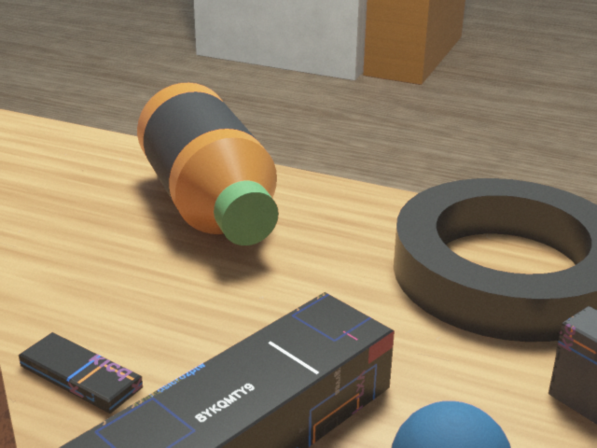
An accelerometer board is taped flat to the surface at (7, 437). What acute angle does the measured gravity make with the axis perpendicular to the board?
Approx. 90 deg
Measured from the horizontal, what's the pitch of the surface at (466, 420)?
Approx. 9 deg
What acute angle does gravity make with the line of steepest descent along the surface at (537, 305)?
Approx. 0 deg
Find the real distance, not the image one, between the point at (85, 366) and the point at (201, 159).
Approx. 12.7 cm
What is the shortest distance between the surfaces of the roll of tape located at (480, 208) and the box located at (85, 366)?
Approx. 13.7 cm
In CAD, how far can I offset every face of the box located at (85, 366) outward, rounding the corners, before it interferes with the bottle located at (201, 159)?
Approx. 9.1 cm
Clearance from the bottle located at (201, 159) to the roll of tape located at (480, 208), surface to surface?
Approx. 5.9 cm
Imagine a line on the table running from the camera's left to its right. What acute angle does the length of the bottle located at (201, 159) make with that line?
Approx. 67 deg
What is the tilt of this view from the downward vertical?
Approx. 60 deg
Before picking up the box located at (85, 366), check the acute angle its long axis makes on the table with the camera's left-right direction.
Approx. 34 deg
